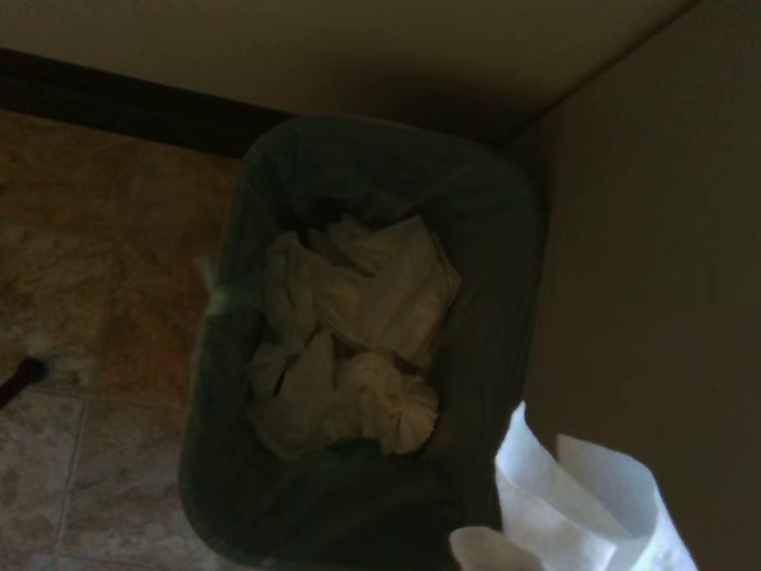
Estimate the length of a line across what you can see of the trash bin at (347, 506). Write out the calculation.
True size ≈ 26.5 cm
Edges: (202, 325), (522, 377)
Size in the image = sqrt((522 - 202)^2 + (377 - 325)^2) = 324 px
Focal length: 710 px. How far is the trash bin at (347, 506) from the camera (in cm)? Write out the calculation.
Depth = focal length * true size / size in the image = 710 * 26.5 / 324 = 58.1 cm
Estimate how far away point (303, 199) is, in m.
0.676
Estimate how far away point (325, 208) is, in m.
0.745
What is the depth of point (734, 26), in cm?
38.7
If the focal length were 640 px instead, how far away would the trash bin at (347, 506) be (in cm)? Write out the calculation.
Depth = focal length * true size / size in the image = 640 * 26.5 / 324 = 52.3 cm
